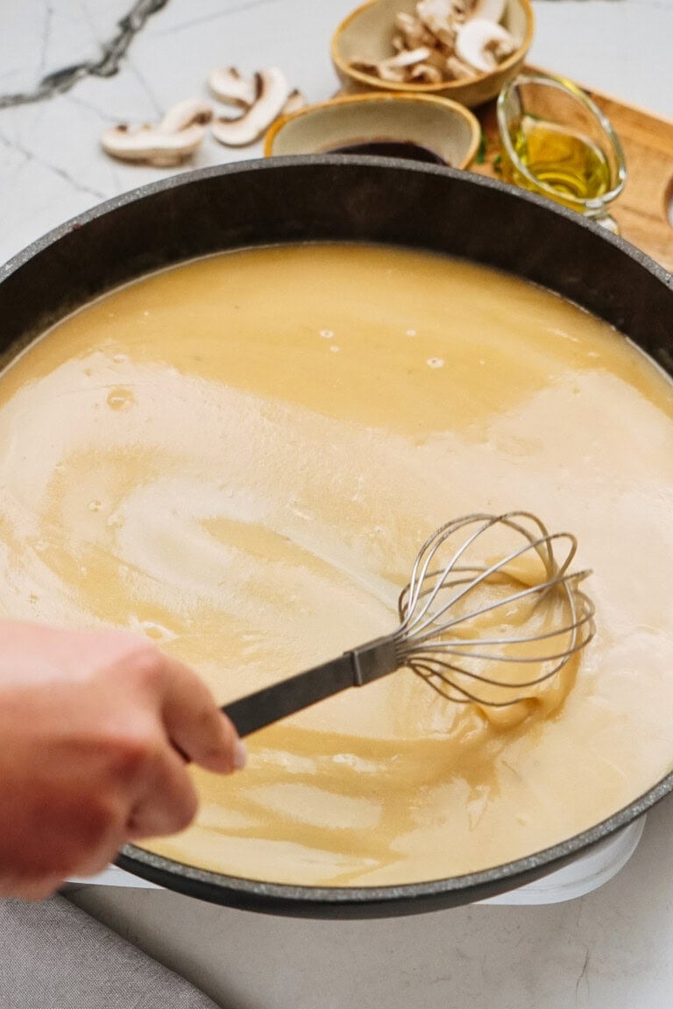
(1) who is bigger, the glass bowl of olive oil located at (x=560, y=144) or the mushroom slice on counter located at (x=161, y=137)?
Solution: The glass bowl of olive oil.
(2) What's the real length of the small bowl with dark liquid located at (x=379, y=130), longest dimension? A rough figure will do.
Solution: Roughly 0.10 metres.
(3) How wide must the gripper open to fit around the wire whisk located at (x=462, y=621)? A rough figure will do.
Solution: Roughly 0.07 metres.
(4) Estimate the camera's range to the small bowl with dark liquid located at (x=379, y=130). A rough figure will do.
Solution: Roughly 0.75 metres.
